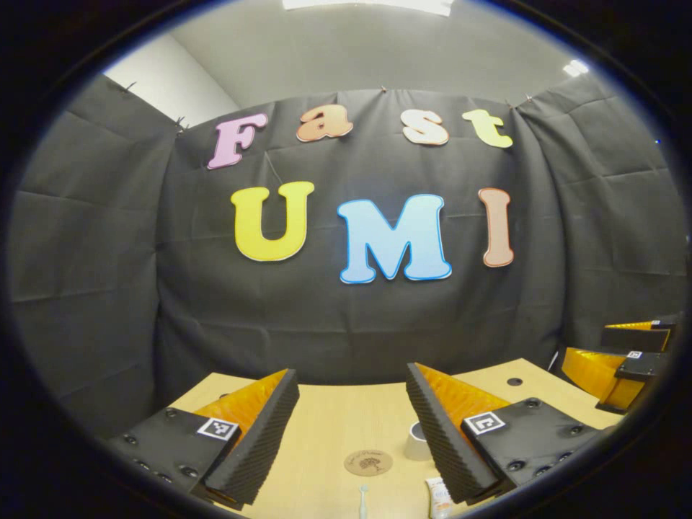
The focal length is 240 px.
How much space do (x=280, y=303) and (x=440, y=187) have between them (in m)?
0.710

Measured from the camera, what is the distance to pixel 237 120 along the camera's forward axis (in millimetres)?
790

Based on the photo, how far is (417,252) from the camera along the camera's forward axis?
2.329ft

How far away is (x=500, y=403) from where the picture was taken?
68 millimetres

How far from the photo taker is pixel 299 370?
718 millimetres

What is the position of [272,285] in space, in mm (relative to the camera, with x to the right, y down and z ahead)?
(-243, 95, 735)

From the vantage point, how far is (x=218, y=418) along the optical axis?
0.217ft

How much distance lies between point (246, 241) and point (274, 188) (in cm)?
23.4

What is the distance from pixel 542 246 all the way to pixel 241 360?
4.000 feet

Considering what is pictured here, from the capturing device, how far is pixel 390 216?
2.414ft

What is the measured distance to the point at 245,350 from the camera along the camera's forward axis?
724 mm

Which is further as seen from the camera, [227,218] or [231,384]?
[227,218]

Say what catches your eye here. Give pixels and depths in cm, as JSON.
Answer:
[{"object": "desktop", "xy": [334, 425], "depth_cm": 40.8}]

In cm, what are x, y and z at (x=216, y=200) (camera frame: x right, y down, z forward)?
(-49.4, -26.2, 75.9)

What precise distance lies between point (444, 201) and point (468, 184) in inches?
5.25

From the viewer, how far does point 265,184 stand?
2.503ft

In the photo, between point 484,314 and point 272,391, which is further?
point 484,314

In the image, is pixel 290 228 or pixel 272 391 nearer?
pixel 272 391
